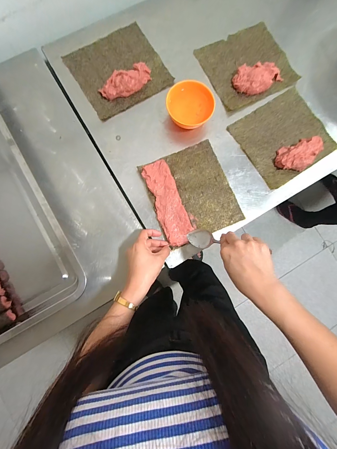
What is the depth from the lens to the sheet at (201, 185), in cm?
48.5
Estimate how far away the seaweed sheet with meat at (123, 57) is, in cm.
50.4
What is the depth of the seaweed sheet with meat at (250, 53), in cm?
52.8
